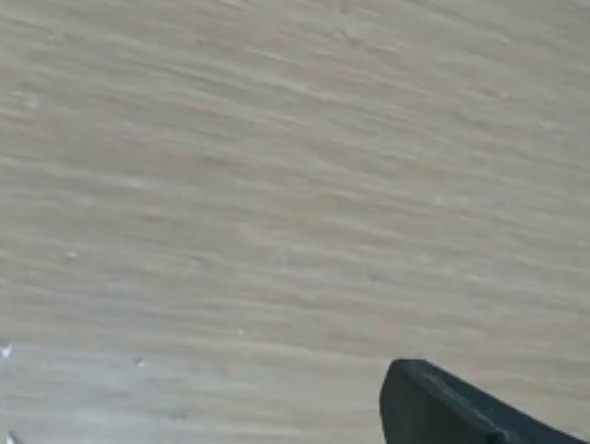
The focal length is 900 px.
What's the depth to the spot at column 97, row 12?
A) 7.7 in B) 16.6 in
B
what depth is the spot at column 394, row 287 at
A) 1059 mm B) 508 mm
B
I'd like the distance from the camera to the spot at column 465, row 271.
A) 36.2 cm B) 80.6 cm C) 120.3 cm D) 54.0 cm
D
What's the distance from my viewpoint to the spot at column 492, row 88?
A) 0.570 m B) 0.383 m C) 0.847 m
A
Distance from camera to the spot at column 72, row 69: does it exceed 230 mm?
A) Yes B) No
A
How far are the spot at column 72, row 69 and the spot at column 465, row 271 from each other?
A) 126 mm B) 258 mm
B
